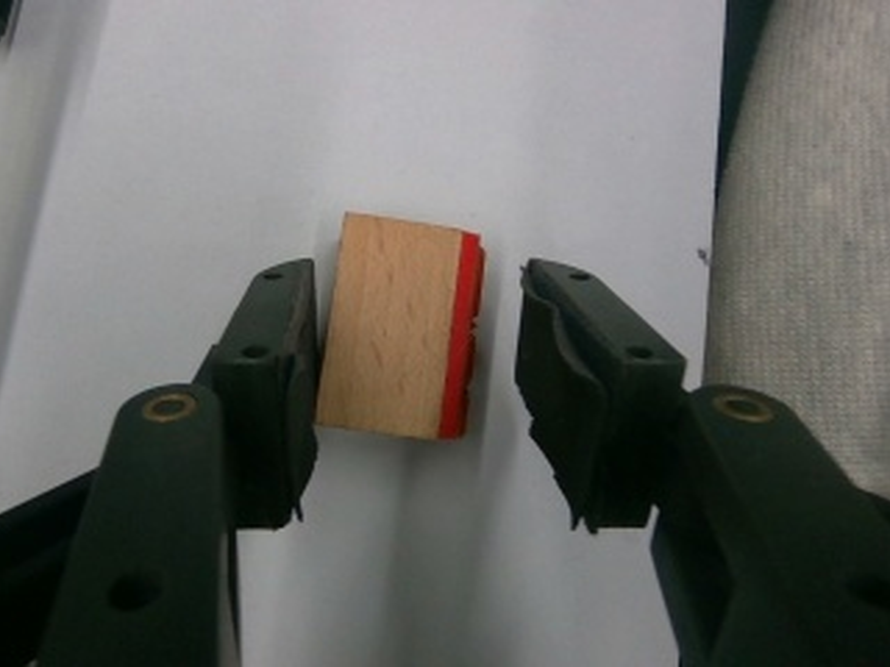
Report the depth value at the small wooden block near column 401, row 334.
0.100 metres
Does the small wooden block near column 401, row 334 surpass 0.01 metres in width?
Yes
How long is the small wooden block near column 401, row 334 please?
0.036 metres
